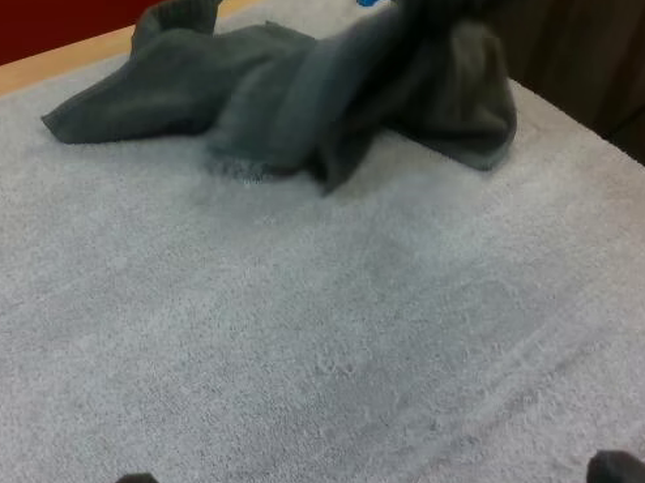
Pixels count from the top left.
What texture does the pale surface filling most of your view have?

soft and fuzzy

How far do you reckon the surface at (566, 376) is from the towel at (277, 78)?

It's about 26.2cm.

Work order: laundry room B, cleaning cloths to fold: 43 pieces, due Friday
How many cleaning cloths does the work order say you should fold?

43 pieces

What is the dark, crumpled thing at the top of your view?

a piece of cloth

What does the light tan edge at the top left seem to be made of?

wood

